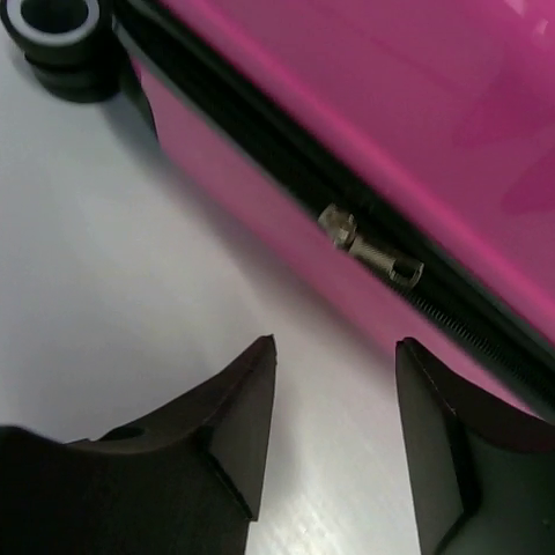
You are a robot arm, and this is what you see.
Question: If a robot used the black zipper at (243,150)'s position as its estimate of where the black wheel at (64,29) is, which way would that estimate be off in the image, right or left?
Answer: right

Question: If the photo were flipped upside down, which of the black zipper at (243,150) or the black wheel at (64,29) would end up nearer the bottom edge?
Answer: the black wheel

Question: If this photo were mirrored by mistake, on which side of the black zipper at (243,150) would the black wheel at (64,29) appear, left or right?
Answer: right

Question: In pixel coordinates where y counts downward from the top row, which of the black zipper at (243,150) or the black wheel at (64,29) has the larger y value?
Answer: the black zipper

